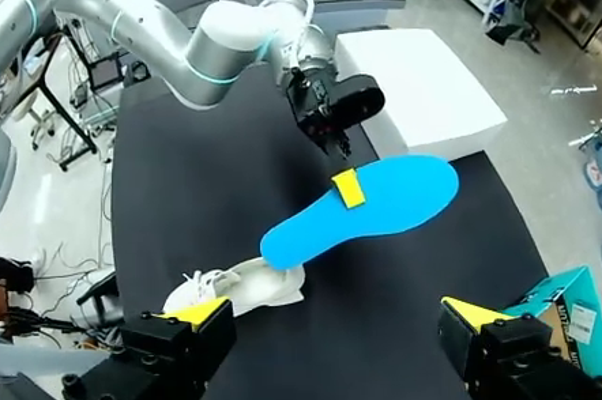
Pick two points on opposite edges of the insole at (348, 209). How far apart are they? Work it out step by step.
True size ≈ 24.9 cm
Edge pixels: (263, 237), (456, 174)
Size in the image = √((456 − 263)² + (237 − 174)²) = 203 px
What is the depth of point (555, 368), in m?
0.051
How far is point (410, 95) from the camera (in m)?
0.577
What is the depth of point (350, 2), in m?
1.018
